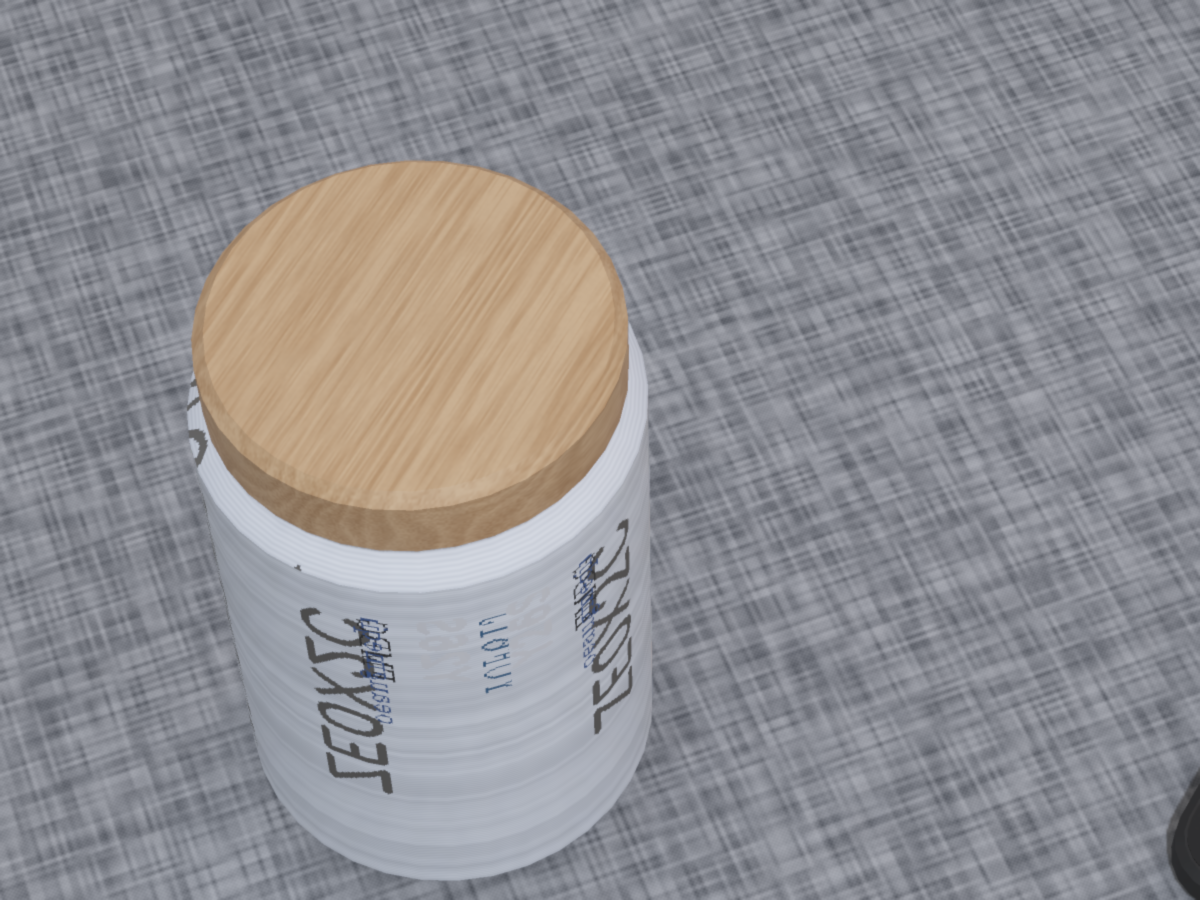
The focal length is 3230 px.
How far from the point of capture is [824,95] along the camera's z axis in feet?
2.204

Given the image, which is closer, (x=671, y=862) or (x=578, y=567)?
(x=578, y=567)

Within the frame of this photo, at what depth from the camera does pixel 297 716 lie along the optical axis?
531 mm

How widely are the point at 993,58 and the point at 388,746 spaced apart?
0.757 feet

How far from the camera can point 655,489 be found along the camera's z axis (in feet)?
2.022

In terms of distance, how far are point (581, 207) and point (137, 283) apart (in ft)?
0.297

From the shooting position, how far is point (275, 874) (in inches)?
22.49

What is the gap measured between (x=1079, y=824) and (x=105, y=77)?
0.260 metres

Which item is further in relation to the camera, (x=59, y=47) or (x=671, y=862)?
(x=59, y=47)

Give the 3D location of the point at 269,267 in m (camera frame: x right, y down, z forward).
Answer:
(-0.051, -0.028, 0.496)

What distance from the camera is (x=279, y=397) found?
18.99 inches

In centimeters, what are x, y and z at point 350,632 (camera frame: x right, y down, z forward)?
(-3.8, 2.8, 49.8)

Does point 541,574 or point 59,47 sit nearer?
point 541,574

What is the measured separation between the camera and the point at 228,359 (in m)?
0.486

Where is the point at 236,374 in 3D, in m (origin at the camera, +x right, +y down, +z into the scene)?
(-0.055, -0.011, 0.485)

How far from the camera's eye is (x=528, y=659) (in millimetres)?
510

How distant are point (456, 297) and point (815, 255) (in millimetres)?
169

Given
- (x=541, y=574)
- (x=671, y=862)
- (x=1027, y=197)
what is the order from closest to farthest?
(x=541, y=574) < (x=671, y=862) < (x=1027, y=197)

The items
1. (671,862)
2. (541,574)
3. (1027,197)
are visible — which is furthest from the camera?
(1027,197)

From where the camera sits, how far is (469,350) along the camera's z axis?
487 mm

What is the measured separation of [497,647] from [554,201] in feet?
0.230

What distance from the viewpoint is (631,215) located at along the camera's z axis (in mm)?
655

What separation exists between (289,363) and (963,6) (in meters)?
0.248
